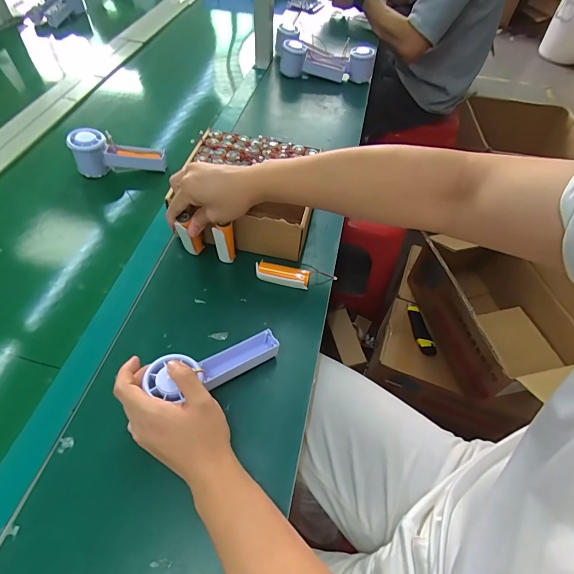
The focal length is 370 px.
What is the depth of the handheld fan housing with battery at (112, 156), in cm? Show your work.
Edge pixels: (71, 152), (165, 152)
Actual size across the view: about 16.1 cm
Size in pixels = 165 - 71 = 94 px
Distance = focal length * actual size / size in pixels = 370 * 16.1 / 94 = 63.4 cm
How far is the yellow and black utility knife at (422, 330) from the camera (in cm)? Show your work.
Edge pixels: (408, 305), (431, 356)
Actual size across the view: about 14.3 cm
Size in pixels = sqrt((431 - 408)^2 + (356 - 305)^2) = 56 px
Distance = focal length * actual size / size in pixels = 370 * 14.3 / 56 = 94.5 cm
